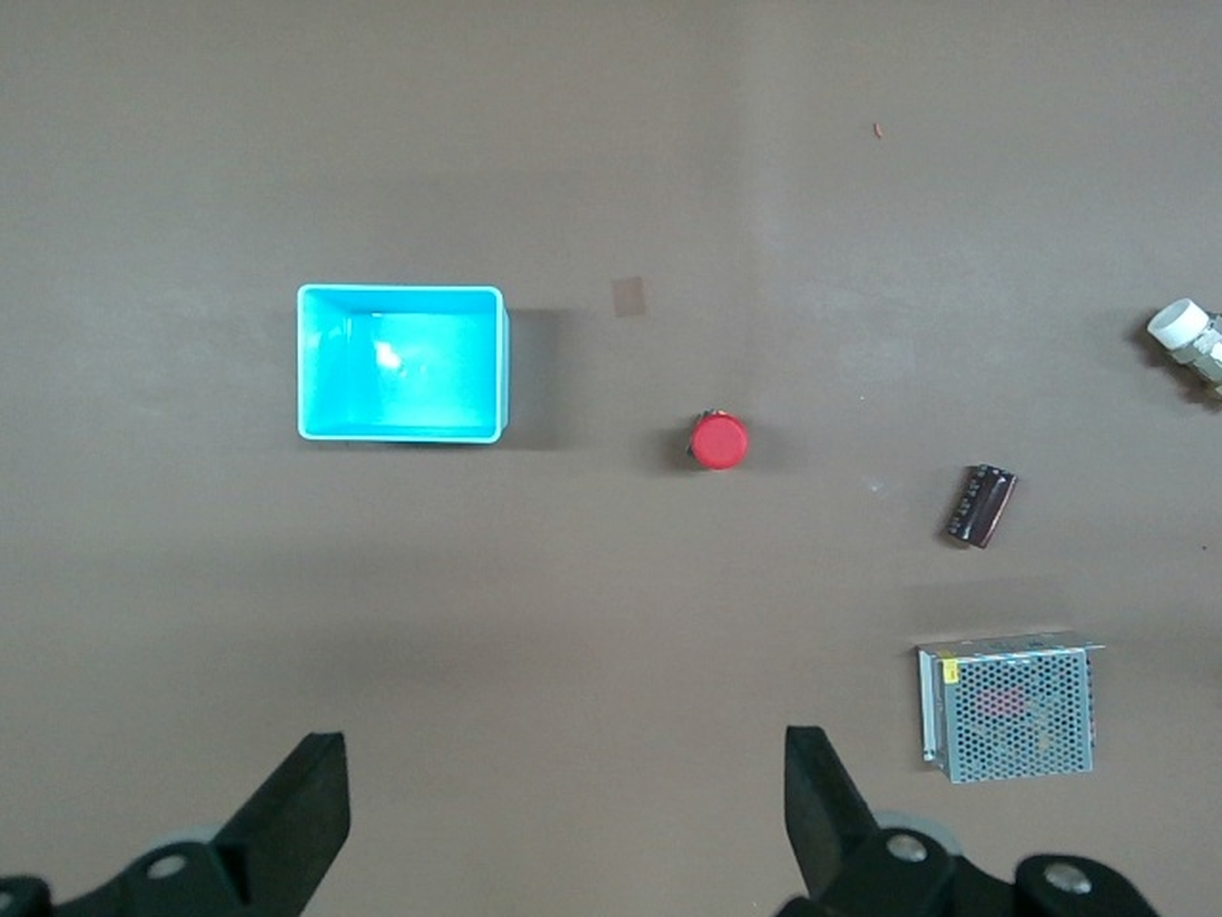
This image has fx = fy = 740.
the red button real width: 0.04 m.
